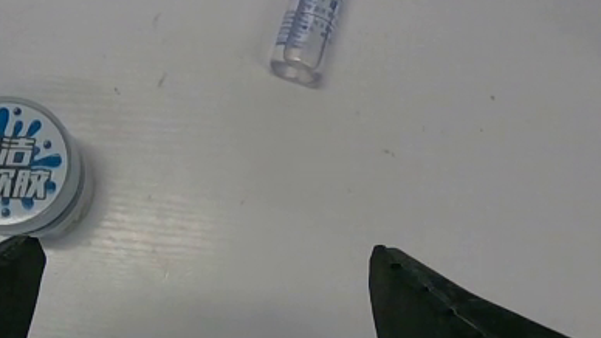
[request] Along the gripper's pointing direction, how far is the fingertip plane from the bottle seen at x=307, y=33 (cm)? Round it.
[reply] 21 cm
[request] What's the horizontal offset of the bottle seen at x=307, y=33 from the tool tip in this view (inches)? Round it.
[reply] 2 in to the right
